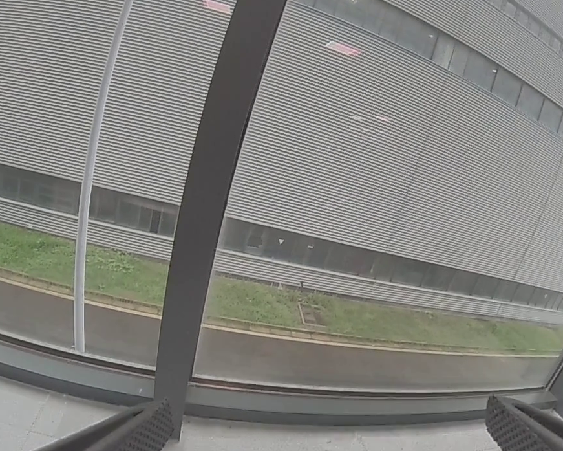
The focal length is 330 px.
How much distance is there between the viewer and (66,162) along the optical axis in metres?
0.629

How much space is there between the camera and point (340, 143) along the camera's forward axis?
26.53 inches

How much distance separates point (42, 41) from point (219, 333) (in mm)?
733

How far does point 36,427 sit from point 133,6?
0.871 m

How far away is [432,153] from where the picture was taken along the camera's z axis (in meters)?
0.714

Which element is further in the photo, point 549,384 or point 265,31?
point 549,384

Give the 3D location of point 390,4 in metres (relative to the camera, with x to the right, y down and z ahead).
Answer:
(0.212, -0.455, 0.593)

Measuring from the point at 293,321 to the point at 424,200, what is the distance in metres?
0.426

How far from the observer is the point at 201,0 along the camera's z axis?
0.571m

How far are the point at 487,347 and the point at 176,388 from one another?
929 millimetres

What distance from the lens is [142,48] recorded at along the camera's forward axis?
0.585m

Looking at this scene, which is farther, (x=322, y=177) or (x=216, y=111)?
(x=322, y=177)

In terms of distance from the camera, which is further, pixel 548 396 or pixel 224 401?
pixel 548 396

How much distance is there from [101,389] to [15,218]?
42.6 centimetres

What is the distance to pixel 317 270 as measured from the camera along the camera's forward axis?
76.2 cm

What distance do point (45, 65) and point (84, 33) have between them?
0.332 ft

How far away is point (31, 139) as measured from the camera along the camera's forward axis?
60.3 centimetres

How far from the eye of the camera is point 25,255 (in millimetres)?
670

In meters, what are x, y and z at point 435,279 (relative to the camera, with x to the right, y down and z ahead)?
(0.402, 0.140, 0.815)

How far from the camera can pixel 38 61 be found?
560mm

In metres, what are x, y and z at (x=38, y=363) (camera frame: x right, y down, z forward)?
(-0.591, 0.319, 0.683)

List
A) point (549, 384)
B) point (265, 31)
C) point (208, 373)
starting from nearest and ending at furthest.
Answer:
point (265, 31) → point (208, 373) → point (549, 384)

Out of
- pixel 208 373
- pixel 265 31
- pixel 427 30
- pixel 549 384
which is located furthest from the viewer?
pixel 549 384
